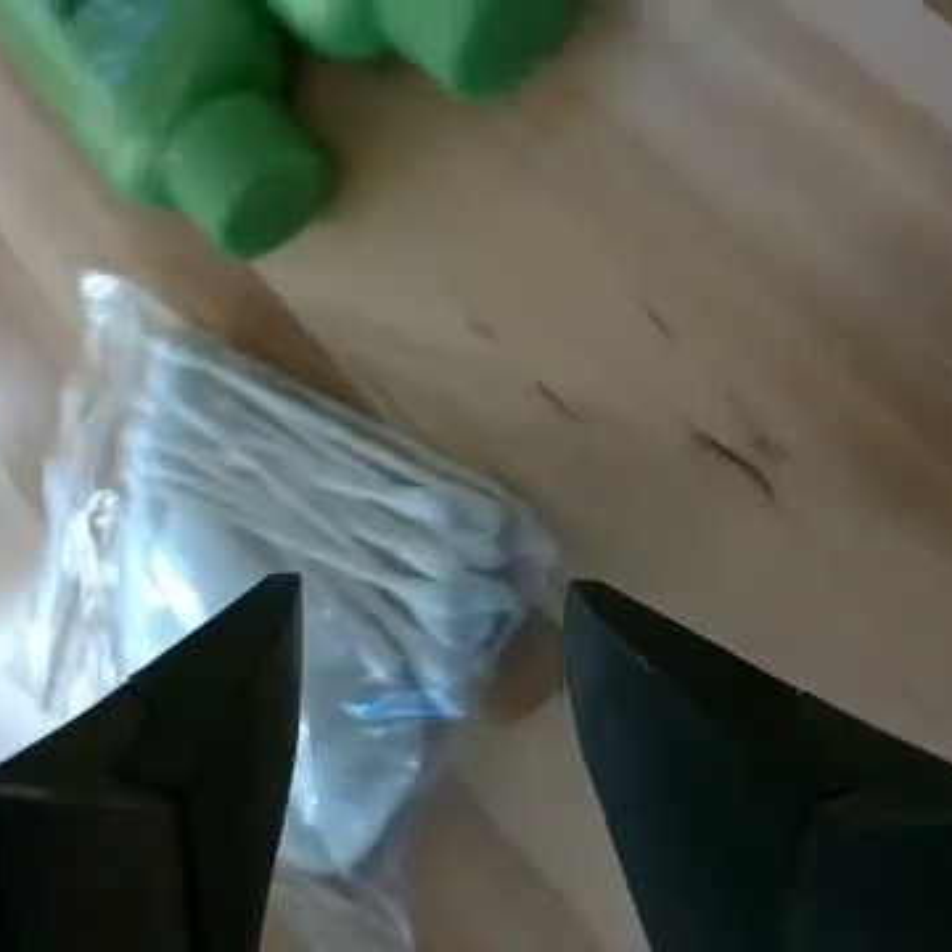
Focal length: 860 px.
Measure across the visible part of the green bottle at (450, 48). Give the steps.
Physical size ≈ 3.3 cm
Opposite edges: (313, 48), (556, 48)
Size in the image = 556 - 313 = 243 px
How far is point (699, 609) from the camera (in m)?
0.12
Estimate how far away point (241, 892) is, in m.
0.08
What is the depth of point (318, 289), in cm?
14.9
